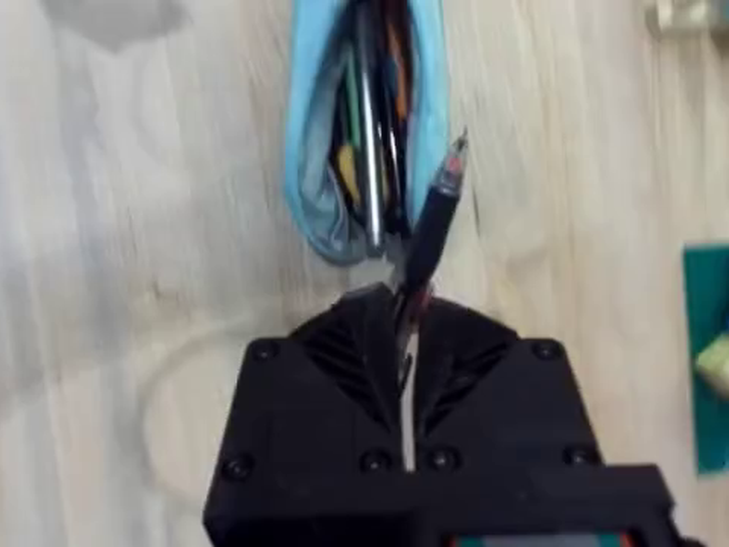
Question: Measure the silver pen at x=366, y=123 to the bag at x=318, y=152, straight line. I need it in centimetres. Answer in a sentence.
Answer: distance from the silver pen at x=366, y=123 to the bag at x=318, y=152 is roughly 4.6 centimetres

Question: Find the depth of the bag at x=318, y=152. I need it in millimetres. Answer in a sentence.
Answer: In camera coordinates, the bag at x=318, y=152 has a depth of 288 millimetres.

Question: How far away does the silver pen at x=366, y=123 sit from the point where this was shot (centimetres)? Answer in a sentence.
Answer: Along the camera's viewing axis, the silver pen at x=366, y=123 is 31.8 centimetres out.

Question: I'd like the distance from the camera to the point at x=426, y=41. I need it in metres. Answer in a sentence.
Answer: The range from the camera to the point at x=426, y=41 is 0.263 metres.

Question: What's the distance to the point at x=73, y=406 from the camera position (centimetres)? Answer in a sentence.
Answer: The estimated depth of the point at x=73, y=406 from the camera is 35.0 centimetres.

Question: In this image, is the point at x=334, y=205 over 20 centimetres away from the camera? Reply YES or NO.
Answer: YES

